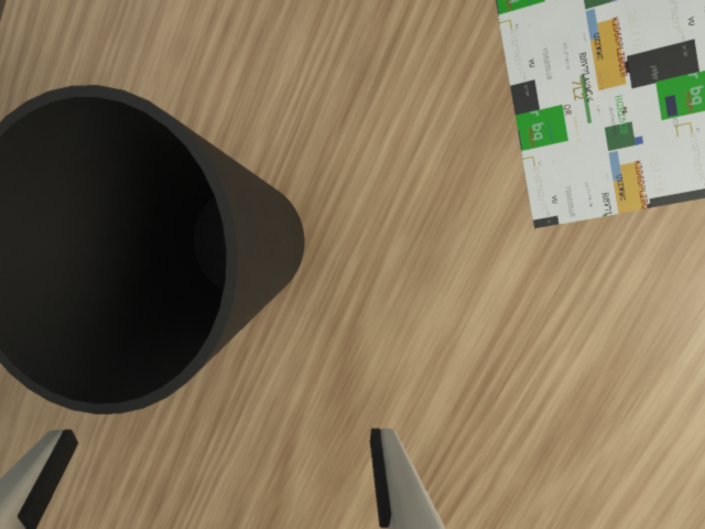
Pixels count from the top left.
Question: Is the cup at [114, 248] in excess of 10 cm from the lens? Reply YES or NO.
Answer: YES

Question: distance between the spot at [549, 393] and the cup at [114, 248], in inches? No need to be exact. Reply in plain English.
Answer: Straight-line distance, the spot at [549, 393] to the cup at [114, 248]: 8 in.

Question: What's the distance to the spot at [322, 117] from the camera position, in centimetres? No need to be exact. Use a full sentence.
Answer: From where the picture was taken, the spot at [322, 117] is about 21 cm away.

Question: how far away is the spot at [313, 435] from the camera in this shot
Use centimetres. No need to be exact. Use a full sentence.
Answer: The camera sees the spot at [313, 435] at a depth of 23 cm.

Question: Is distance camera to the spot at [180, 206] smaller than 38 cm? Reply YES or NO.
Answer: YES

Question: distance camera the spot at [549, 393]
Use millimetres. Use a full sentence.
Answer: From where the picture was taken, the spot at [549, 393] is about 208 mm away.

